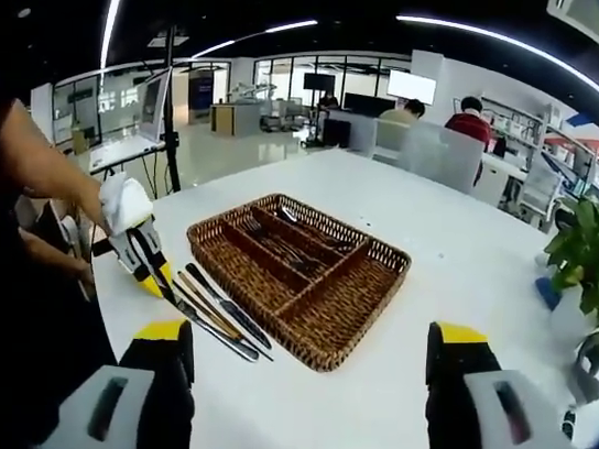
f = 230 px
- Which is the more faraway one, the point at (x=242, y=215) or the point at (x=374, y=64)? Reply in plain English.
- My answer is the point at (x=374, y=64).
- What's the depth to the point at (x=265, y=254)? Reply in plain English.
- Around 15.4 inches.
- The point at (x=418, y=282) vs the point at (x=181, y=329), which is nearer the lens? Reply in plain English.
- That's the point at (x=181, y=329).
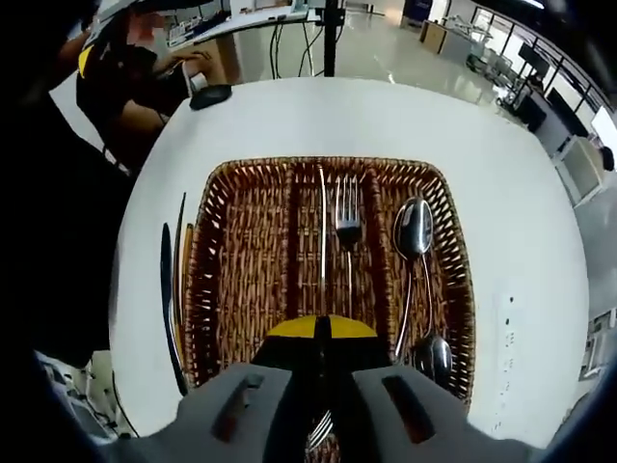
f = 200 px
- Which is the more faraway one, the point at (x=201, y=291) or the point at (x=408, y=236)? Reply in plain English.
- My answer is the point at (x=408, y=236).
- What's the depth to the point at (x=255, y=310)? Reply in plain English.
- Around 7.0 inches.
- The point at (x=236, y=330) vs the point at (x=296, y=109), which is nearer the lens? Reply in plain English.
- That's the point at (x=236, y=330).
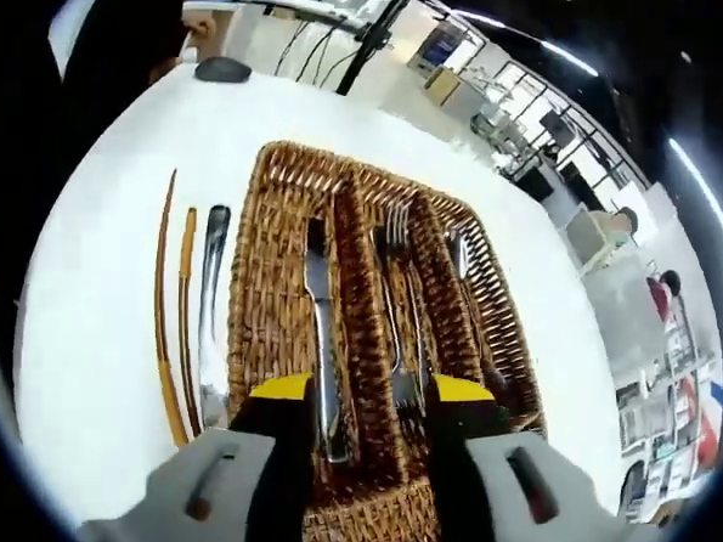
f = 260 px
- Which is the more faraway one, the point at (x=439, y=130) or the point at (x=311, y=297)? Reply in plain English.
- My answer is the point at (x=439, y=130).
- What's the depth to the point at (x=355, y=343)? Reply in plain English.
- Around 6.8 inches.
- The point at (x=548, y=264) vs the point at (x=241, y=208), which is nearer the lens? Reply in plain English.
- That's the point at (x=241, y=208).
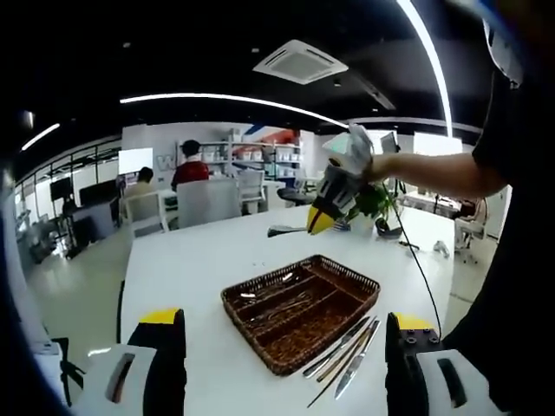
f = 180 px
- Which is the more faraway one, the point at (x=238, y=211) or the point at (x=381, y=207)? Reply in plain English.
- My answer is the point at (x=238, y=211).
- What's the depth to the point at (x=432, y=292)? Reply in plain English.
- Around 16.8 inches.
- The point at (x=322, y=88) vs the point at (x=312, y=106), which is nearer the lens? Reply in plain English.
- That's the point at (x=322, y=88).
